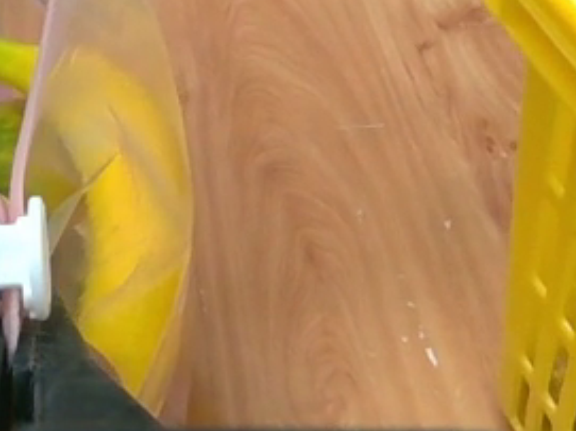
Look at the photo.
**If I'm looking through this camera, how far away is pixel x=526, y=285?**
It's 32.0 cm away.

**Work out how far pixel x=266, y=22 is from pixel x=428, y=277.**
roughly 18.5 cm

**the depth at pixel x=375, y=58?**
I'd estimate 52.2 cm.

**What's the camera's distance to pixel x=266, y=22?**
Roughly 53.9 cm.

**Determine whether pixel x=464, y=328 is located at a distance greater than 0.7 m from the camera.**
no

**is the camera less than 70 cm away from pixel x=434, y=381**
yes

